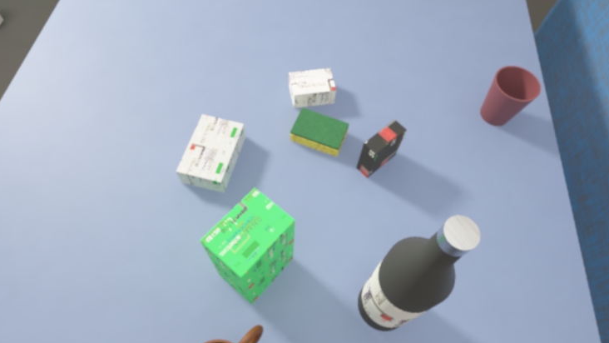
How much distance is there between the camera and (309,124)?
0.702 meters

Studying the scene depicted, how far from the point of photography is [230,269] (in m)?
0.451

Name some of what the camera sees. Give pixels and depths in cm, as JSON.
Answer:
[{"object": "bottle", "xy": [416, 275], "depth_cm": 38.3}, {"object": "cup", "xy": [514, 86], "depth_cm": 73.4}, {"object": "box", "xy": [380, 148], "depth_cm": 62.2}]

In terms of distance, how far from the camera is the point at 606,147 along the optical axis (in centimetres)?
93.3

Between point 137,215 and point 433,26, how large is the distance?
70.8 cm

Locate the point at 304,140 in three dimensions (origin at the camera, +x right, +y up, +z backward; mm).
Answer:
(1, 54, -697)

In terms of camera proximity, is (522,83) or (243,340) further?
(522,83)

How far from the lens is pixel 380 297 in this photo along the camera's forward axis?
1.501 ft

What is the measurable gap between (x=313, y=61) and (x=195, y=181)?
0.347m

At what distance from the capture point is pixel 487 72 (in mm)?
819

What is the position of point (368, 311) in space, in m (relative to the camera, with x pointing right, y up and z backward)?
(0.085, -0.188, -0.530)

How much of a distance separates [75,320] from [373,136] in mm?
505

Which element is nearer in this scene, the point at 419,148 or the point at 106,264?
the point at 106,264

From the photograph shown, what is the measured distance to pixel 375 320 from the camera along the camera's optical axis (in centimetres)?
52.9

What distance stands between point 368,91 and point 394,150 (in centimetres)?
15.8

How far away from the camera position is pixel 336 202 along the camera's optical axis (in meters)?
0.662

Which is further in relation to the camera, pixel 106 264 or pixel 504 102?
pixel 504 102

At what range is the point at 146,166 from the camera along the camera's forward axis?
0.681 m
